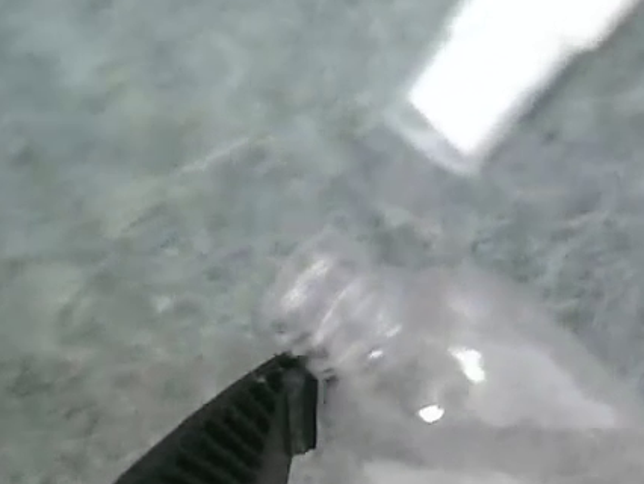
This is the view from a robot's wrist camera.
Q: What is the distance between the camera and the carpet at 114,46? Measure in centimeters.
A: 11.5
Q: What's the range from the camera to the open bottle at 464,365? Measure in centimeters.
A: 12.9
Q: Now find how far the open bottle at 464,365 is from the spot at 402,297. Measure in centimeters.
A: 1.8
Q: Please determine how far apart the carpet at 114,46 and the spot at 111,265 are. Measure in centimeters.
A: 3.9
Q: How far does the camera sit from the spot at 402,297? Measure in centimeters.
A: 13.3
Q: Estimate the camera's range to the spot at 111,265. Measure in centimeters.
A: 13.0
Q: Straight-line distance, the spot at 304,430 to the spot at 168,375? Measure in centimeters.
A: 3.3
